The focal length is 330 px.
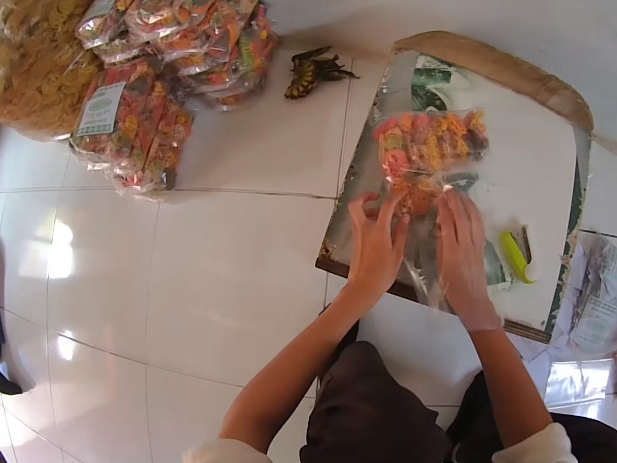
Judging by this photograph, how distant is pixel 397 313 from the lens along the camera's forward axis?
58.9 cm

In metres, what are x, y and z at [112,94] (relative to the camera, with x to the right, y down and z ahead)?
(-0.366, -0.254, 0.491)

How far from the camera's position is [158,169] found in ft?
2.057

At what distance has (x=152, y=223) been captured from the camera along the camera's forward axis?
1477 mm

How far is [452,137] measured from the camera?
0.417 meters

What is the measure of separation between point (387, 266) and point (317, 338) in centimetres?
12.2

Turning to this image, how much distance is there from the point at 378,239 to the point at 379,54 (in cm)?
51.4

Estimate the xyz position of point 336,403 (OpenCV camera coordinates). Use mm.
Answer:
(22, 151, 261)

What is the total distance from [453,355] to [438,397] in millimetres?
94

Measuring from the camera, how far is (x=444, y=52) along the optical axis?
1.514 feet

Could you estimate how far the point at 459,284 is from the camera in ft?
1.213

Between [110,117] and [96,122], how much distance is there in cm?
3.5

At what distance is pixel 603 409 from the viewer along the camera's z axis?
0.480 meters

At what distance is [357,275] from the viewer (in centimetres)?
39.2

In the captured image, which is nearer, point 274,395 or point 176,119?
point 274,395

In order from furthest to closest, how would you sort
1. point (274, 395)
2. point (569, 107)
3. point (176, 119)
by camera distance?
1. point (176, 119)
2. point (569, 107)
3. point (274, 395)

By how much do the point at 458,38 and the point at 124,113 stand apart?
57.1 cm

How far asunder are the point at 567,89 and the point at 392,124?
31.9cm

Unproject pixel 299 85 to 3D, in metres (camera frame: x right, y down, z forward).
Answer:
(-0.027, -0.318, 0.670)

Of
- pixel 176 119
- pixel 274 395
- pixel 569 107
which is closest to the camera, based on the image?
pixel 274 395

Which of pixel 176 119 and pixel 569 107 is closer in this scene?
pixel 569 107

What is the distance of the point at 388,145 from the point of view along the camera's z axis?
0.431 meters
